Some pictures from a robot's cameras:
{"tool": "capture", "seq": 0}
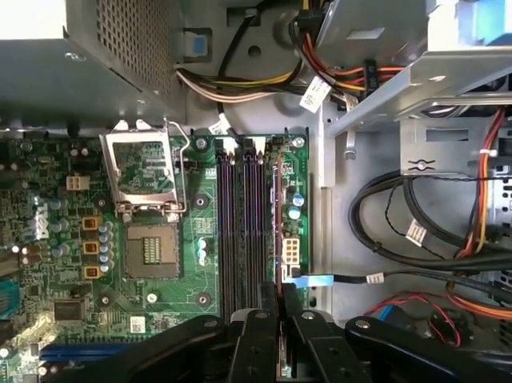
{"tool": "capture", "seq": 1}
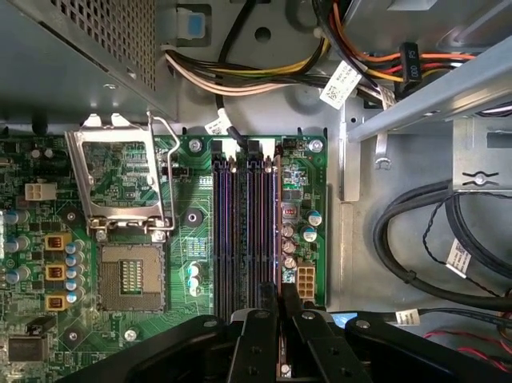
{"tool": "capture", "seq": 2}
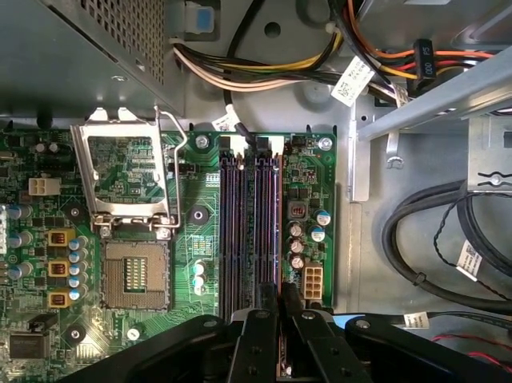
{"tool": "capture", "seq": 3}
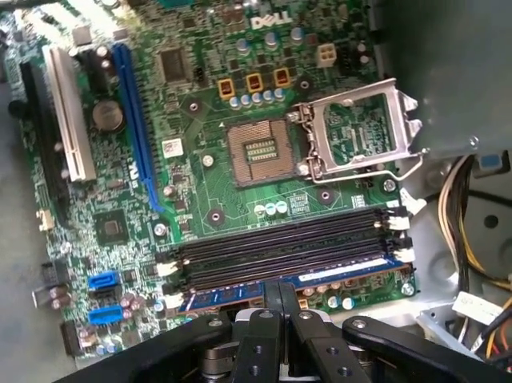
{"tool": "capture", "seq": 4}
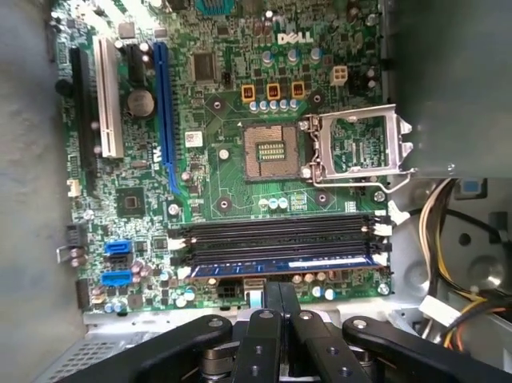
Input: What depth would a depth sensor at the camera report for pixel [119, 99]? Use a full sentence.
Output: Measured from the camera, pixel [119, 99] is 9.3 inches away.
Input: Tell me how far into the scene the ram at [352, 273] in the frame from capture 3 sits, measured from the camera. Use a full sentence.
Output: From where the picture was taken, the ram at [352, 273] in the frame from capture 3 is about 7.2 inches away.
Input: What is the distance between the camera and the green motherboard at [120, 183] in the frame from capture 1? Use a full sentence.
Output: From where the picture was taken, the green motherboard at [120, 183] in the frame from capture 1 is about 7.5 inches away.
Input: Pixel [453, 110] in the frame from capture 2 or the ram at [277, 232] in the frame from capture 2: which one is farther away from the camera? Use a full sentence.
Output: Between pixel [453, 110] in the frame from capture 2 and the ram at [277, 232] in the frame from capture 2, the greater distance from the camera belongs to the ram at [277, 232] in the frame from capture 2.
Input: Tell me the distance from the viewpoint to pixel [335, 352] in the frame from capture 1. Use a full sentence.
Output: The picture puts pixel [335, 352] in the frame from capture 1 at a depth of 3.4 inches.
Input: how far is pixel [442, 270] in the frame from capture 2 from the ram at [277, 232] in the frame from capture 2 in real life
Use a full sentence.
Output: From the ram at [277, 232] in the frame from capture 2 to pixel [442, 270] in the frame from capture 2 it is 4.4 inches.
